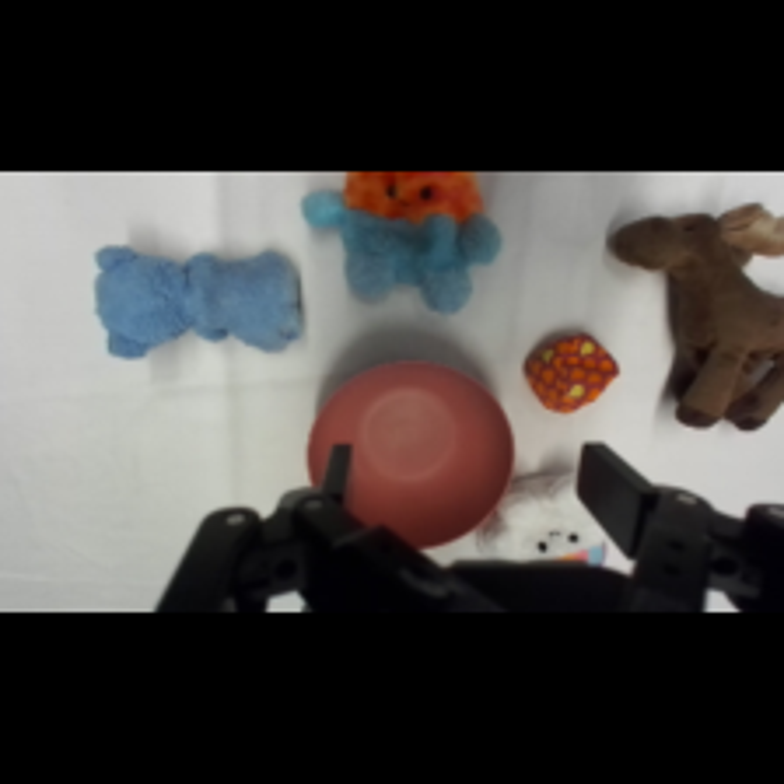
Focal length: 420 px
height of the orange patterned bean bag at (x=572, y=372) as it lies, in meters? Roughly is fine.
approx. 0.05 m
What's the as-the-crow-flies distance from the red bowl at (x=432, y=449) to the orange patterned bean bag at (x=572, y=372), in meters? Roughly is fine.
approx. 0.15 m
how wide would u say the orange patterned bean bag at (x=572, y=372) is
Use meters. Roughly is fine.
approx. 0.07 m
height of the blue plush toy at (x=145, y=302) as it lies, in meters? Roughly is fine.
approx. 0.07 m
